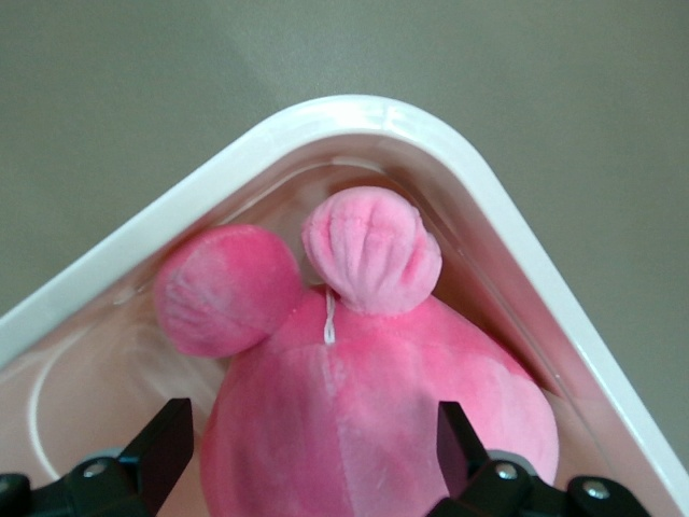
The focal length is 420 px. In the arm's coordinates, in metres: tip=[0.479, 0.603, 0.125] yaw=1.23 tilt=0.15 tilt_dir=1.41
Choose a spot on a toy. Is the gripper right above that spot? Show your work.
Toy: at (321, 428)
Spot straight below the gripper: (319, 411)
Offset right in the image ≈ 0.000 m
Offset up in the image ≈ -0.003 m
Image right, in the arm's axes = (cos(yaw), sin(yaw)) = (cos(1.23), sin(1.23)) = (0.334, 0.942)
Image up, in the arm's axes = (-sin(yaw), cos(yaw)) = (-0.942, 0.334)
Move = offset right × image right + offset up × image up = 0.000 × (0.334, 0.942) + (-0.003) × (-0.942, 0.334) = (0.003, -0.001) m
New position = tip + move = (0.479, 0.603) + (0.003, -0.001) = (0.482, 0.602) m
Length of the move = √(0.003² + (-0.001)²) = 0.003 m
Lined up (within 0.02 m)? 0.003 < 0.02, so yes
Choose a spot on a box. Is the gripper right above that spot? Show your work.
Box: at (92, 368)
Spot straight below the gripper: (319, 411)
Offset right in the image ≈ -0.119 m
Offset up in the image ≈ -0.005 m (as if seen from straight overhead; perspective puts the point's pixel above the landing spot)
Image right, in the arm's axes = (cos(yaw), sin(yaw)) = (cos(1.23), sin(1.23)) = (0.334, 0.942)
Image up, in the arm's axes = (-sin(yaw), cos(yaw)) = (-0.942, 0.334)
Move = offset right × image right + offset up × image up = -0.119 × (0.334, 0.942) + (-0.005) × (-0.942, 0.334) = (-0.035, -0.114) m
New position = tip + move = (0.479, 0.603) + (-0.035, -0.114) = (0.444, 0.489) m
Length of the move = √((-0.035)² + (-0.114)²) = 0.119 m
Lined up (within 0.02 m)? 0.119 ≥ 0.02, so no
